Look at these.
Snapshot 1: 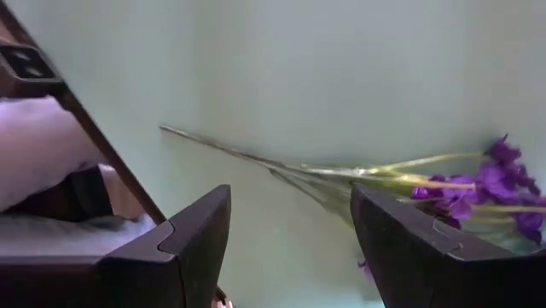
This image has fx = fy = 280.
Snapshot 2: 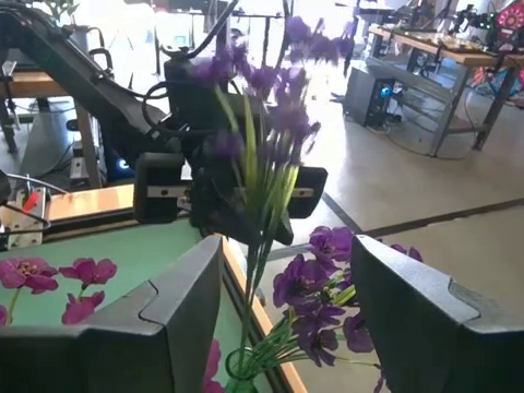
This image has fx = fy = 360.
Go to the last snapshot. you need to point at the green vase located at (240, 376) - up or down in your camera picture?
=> Down.
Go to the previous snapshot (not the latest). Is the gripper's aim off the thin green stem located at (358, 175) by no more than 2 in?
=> No.
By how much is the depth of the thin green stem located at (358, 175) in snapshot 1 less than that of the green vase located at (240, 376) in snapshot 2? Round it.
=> 4 in.
